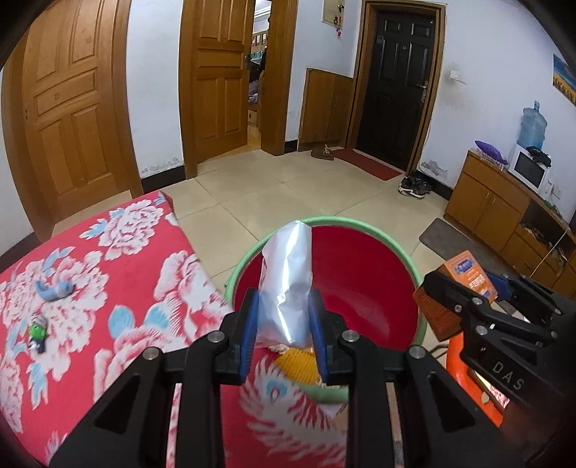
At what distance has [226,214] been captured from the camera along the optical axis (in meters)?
1.231

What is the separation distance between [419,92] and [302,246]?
243.8 cm

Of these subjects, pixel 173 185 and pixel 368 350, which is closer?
pixel 368 350

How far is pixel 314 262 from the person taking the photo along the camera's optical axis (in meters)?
0.352

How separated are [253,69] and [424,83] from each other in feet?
7.390

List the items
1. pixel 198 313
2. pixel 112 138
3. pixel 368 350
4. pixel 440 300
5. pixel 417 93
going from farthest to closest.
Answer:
pixel 417 93 > pixel 112 138 > pixel 198 313 > pixel 440 300 > pixel 368 350

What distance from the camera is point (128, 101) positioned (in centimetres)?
90.3

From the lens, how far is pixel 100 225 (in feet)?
0.855

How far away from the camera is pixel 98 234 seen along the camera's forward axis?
0.798 feet

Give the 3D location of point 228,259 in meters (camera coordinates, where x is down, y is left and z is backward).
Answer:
(0.096, 0.256, -0.976)

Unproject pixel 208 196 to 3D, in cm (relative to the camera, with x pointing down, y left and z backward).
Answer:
(-26.9, 50.1, -136.8)

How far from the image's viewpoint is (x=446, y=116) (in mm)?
1376

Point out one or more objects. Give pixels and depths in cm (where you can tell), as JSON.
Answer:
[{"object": "basin", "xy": [417, 280], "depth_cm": 23.8}, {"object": "orange box", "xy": [468, 272], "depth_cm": 11.6}, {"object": "silver foil pouch", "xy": [288, 284], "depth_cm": 10.6}, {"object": "blue scrap", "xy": [55, 290]}, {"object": "table", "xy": [108, 288], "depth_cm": 18.2}]

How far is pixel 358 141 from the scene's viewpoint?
2.397 m

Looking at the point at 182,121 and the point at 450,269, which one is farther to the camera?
the point at 182,121

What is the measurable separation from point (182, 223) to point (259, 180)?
0.678 meters

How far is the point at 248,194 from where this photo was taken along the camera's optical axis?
1.416 metres

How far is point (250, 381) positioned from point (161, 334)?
87 millimetres
